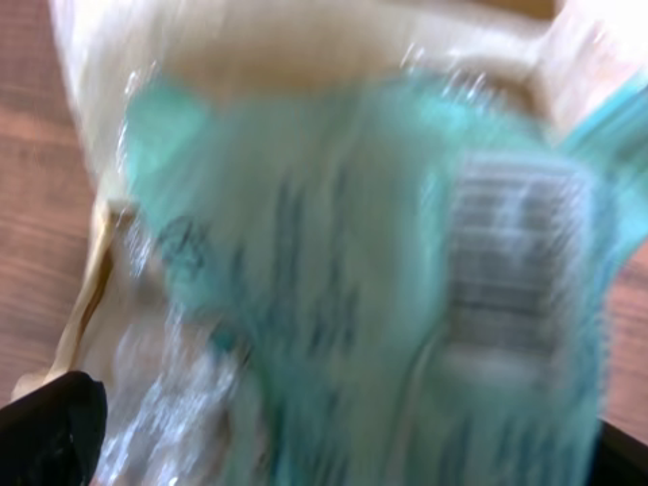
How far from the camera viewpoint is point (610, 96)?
4.37 inches

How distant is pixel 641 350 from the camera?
0.435 ft

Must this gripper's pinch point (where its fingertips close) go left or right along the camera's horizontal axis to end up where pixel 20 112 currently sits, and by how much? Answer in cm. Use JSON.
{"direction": "left", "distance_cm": 8.0}

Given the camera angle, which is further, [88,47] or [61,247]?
[61,247]

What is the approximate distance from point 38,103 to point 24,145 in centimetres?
1.3

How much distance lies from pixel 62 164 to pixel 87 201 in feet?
0.042

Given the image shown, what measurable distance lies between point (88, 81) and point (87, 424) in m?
0.071

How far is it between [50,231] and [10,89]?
0.042 meters

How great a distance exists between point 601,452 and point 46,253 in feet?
0.479

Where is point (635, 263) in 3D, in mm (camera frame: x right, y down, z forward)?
(85, 6, 126)

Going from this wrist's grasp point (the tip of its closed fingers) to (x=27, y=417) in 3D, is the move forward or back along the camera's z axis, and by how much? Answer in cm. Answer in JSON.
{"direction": "back", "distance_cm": 2.6}

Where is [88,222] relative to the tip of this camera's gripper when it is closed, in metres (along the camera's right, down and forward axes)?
(-0.064, -0.040, 0.033)

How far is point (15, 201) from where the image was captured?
0.127 meters

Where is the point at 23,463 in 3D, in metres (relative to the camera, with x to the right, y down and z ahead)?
(-0.050, 0.037, 0.069)

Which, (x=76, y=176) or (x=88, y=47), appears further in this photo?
(x=76, y=176)

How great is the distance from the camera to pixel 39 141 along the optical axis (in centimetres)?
12.2

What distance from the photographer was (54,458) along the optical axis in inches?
3.07

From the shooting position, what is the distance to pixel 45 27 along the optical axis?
11.4 centimetres

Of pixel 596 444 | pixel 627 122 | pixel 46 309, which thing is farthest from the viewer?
pixel 46 309

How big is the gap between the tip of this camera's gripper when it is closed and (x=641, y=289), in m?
0.104

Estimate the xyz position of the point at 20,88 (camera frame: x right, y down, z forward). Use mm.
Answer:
(-86, -44, 118)

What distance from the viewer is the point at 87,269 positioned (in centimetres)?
13.1

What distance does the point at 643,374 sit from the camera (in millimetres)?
135

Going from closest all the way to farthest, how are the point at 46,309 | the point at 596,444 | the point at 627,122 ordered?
the point at 596,444
the point at 627,122
the point at 46,309

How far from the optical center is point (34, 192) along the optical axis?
4.97 inches

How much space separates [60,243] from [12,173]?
0.081 feet

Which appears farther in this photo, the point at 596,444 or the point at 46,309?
the point at 46,309
